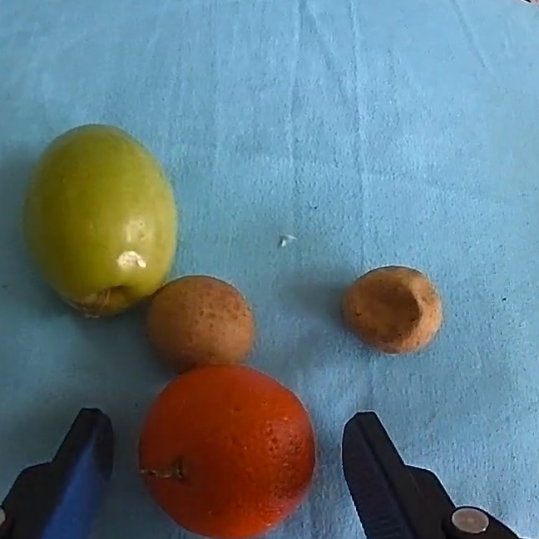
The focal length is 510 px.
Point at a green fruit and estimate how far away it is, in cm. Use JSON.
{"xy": [98, 218], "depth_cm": 11.2}
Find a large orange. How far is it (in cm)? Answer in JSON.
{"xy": [227, 451], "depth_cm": 9.5}
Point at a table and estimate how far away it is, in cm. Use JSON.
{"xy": [298, 75], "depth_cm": 17.2}
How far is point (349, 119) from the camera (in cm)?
16.8
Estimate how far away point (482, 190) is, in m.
0.167
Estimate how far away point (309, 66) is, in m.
0.174
